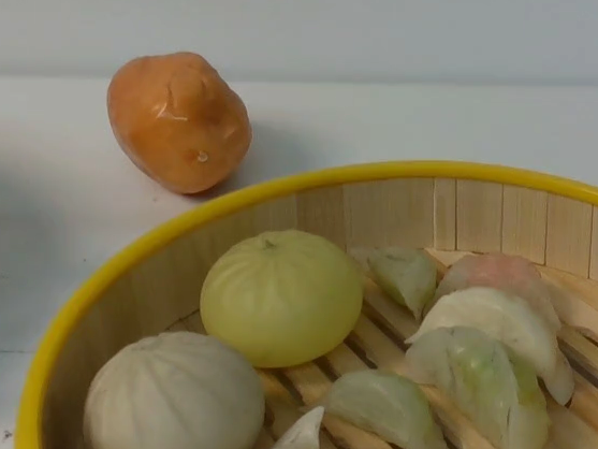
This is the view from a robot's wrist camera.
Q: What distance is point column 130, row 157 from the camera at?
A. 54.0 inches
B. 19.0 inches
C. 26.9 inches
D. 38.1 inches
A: B
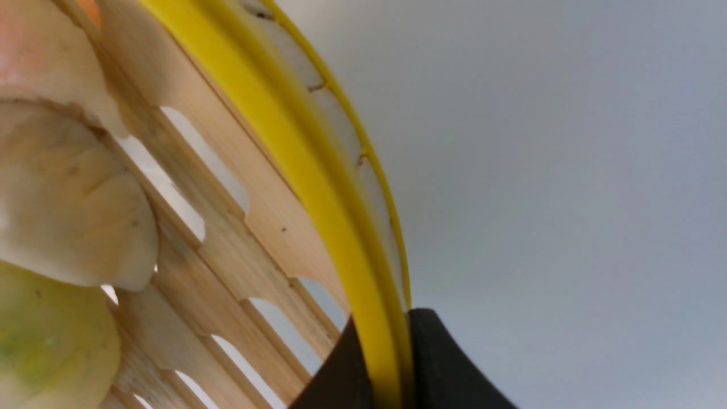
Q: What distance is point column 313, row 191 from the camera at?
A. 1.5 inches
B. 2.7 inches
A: B
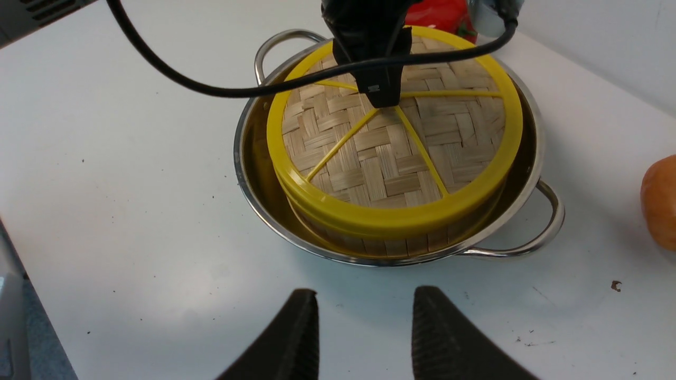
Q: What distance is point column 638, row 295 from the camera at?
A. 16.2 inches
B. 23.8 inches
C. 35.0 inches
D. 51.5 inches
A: A
